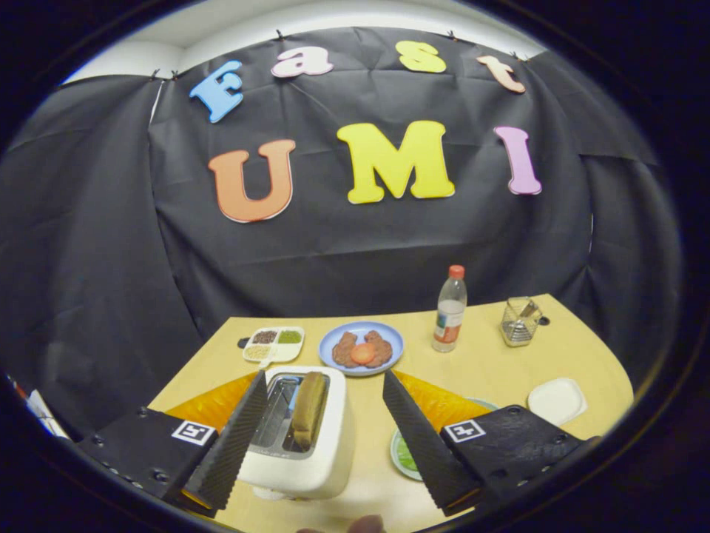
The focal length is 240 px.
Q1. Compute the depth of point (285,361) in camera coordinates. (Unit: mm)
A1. I'd estimate 521 mm.

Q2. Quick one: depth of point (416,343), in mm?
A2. Approximately 567 mm.

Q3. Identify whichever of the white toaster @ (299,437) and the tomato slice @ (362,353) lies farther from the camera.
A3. The tomato slice lies farther out.

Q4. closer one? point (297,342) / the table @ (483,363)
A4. The table @ (483,363) is nearer.

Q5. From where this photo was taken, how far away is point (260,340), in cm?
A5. It's roughly 59.1 cm from the lens.

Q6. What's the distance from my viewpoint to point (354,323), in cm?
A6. 63.9 cm.

